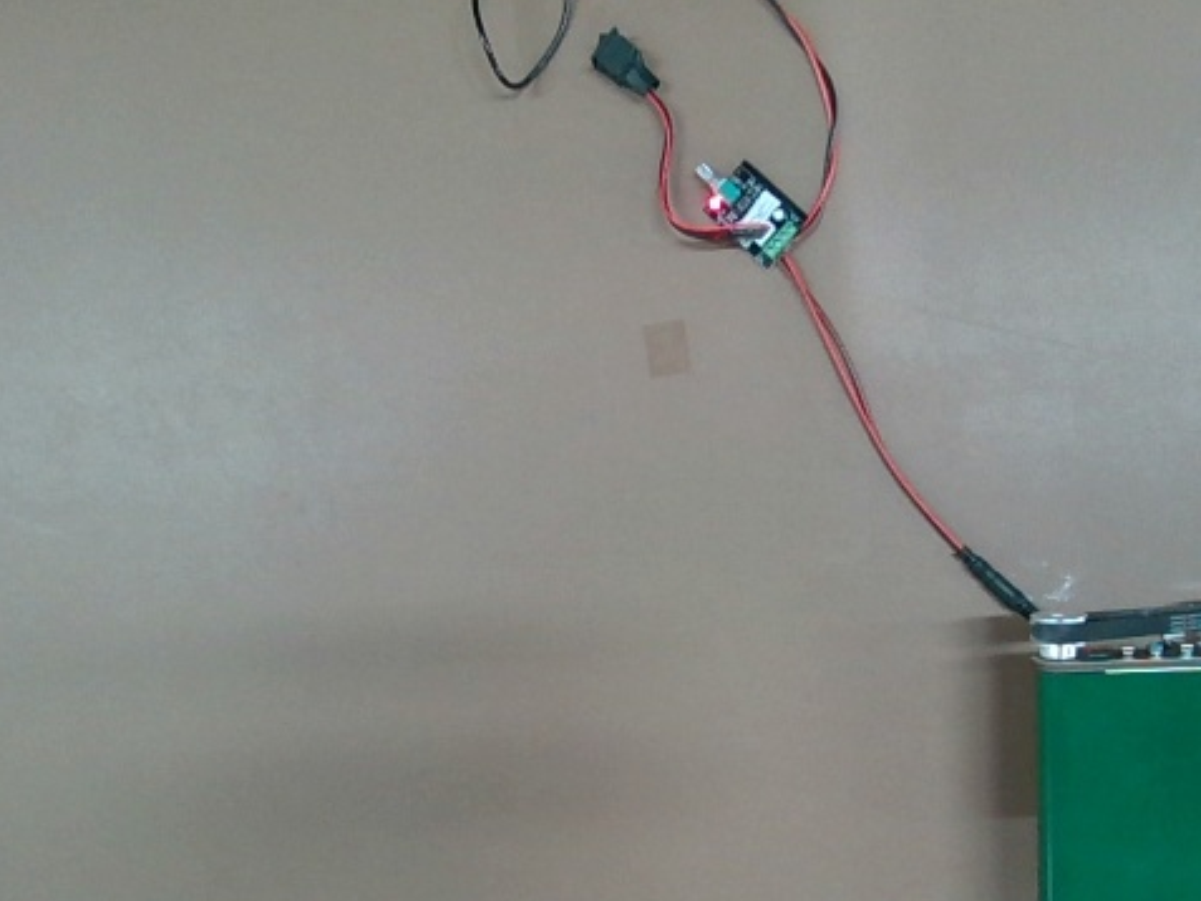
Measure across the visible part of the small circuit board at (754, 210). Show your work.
True size ≈ 5.4 cm
Edges: (721, 177), (790, 246)
Size in the image = √((790 − 721)² + (246 − 177)²) = 98 px
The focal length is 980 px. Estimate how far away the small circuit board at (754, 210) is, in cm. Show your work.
Depth = focal length × true size / size in the image = 980 × 5.4 / 98 = 54.0 cm
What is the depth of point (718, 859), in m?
0.579
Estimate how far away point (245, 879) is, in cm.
60.2
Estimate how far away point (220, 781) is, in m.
0.597
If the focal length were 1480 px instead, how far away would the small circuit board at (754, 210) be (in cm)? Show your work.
Depth = focal length × true size / size in the image = 1480 × 5.4 / 98 = 81.6 cm
